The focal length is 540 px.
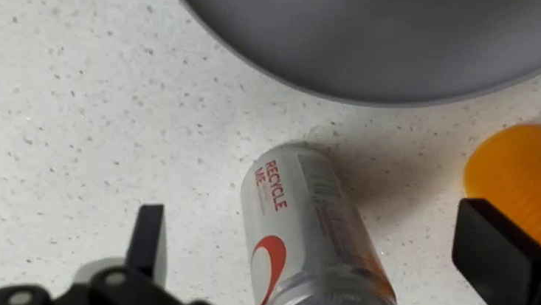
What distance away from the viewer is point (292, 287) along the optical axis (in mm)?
208

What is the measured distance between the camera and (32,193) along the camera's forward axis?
0.928 ft

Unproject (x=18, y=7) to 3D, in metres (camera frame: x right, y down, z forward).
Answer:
(-0.113, -0.065, 0.232)

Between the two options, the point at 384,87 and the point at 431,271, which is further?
the point at 431,271

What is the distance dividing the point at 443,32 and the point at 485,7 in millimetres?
21

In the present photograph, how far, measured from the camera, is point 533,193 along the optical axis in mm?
263

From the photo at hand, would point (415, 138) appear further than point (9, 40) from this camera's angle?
Yes

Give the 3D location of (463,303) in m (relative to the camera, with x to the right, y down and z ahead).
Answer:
(0.129, 0.102, 0.378)

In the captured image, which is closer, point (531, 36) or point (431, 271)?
point (531, 36)

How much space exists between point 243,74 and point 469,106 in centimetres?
12.1

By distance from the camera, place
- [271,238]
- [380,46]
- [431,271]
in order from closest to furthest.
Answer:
[271,238] < [380,46] < [431,271]

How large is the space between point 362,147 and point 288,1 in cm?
9.4

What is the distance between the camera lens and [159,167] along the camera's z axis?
28.7 centimetres

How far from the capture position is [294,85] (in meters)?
0.254

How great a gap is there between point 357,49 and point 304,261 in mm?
106

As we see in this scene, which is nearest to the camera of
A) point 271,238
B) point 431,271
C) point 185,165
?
point 271,238

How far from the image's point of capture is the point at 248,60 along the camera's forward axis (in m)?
0.244

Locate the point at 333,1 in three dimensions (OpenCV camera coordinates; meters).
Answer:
(0.028, -0.068, 0.250)

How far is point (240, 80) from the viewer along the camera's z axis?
268 millimetres

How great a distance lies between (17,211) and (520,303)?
253 millimetres

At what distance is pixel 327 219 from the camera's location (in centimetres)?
23.6

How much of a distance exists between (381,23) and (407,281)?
0.180m

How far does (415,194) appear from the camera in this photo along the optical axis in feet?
1.058
